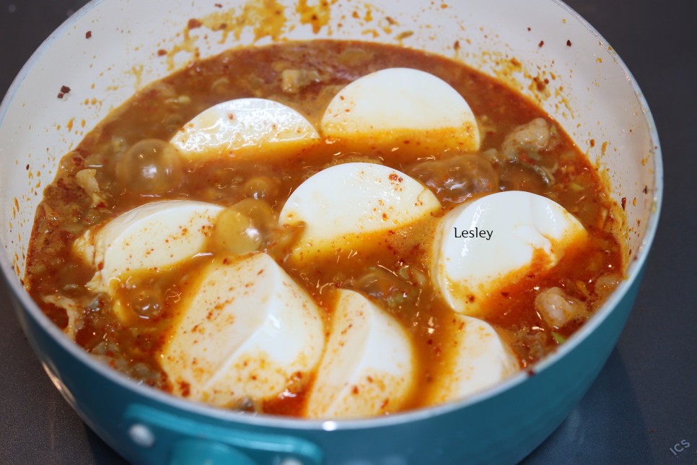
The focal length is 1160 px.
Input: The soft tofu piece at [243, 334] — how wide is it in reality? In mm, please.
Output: 48 millimeters
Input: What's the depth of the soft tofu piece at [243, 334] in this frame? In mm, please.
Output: 377 millimeters
